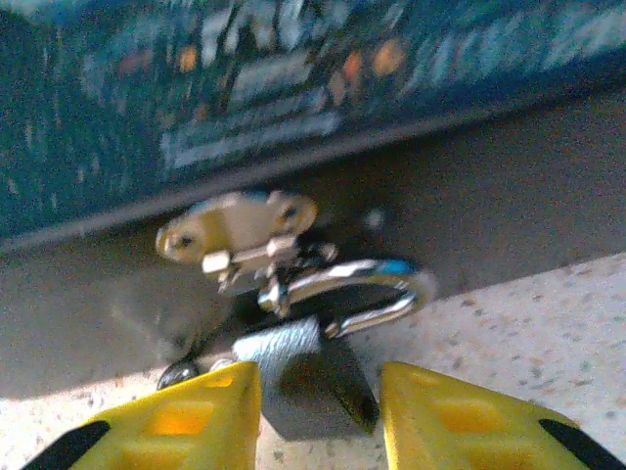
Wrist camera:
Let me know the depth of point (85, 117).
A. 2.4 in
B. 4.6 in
A
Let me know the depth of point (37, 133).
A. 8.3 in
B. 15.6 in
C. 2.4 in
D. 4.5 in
C
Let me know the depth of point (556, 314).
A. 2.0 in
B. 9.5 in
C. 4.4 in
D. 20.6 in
C
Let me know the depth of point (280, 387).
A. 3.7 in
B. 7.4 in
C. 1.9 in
A
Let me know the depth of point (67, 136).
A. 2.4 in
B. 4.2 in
A
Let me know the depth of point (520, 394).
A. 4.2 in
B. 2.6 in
A
